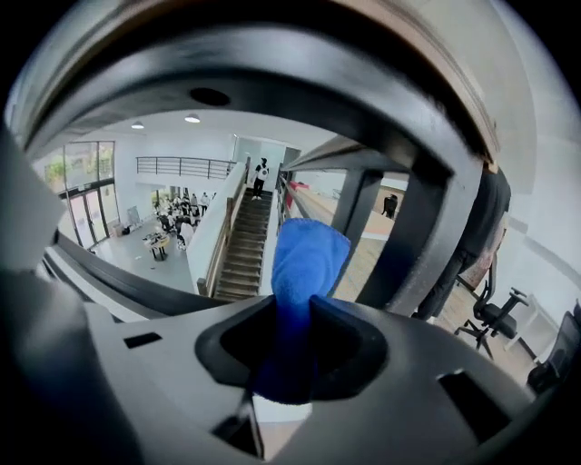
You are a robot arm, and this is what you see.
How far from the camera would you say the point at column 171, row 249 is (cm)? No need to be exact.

471

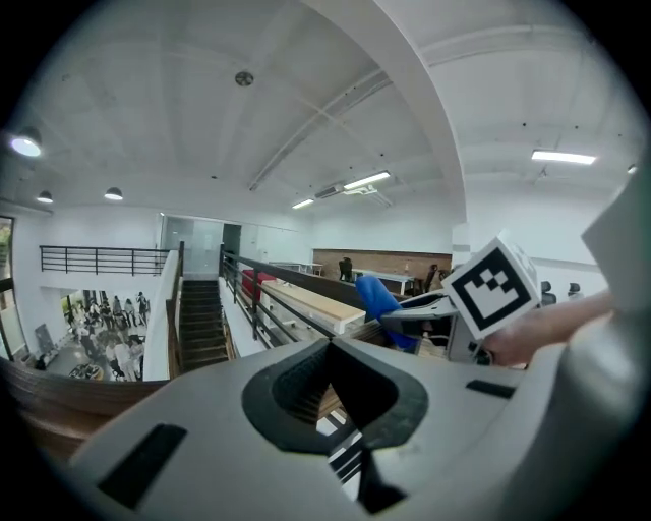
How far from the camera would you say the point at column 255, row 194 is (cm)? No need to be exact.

535

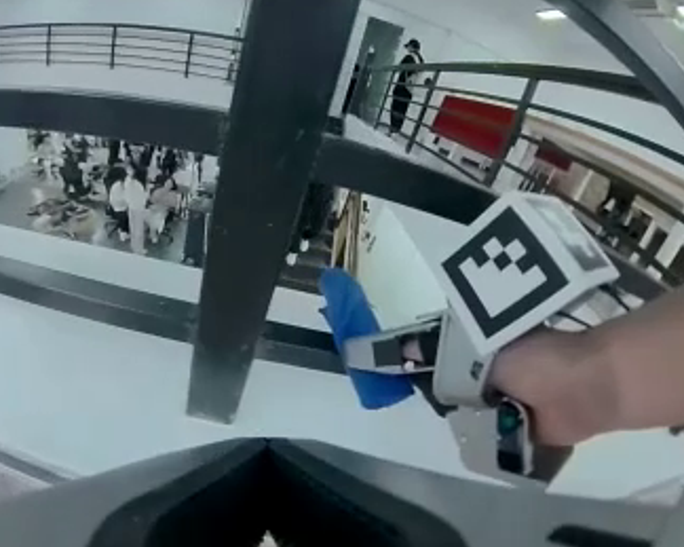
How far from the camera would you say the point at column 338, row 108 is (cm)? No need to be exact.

648

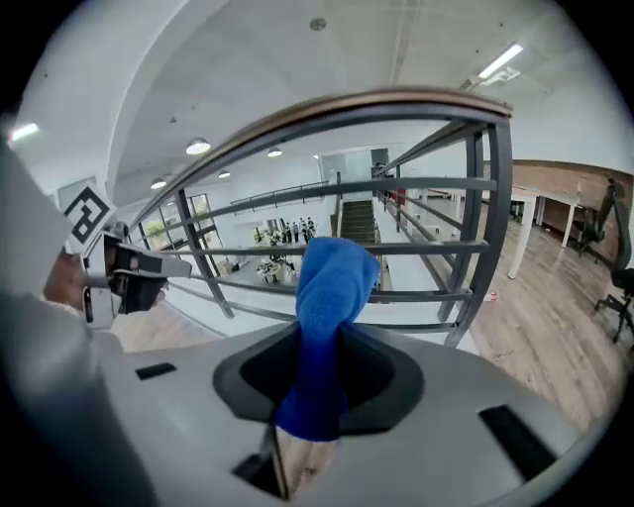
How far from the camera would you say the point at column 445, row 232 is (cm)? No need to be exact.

188

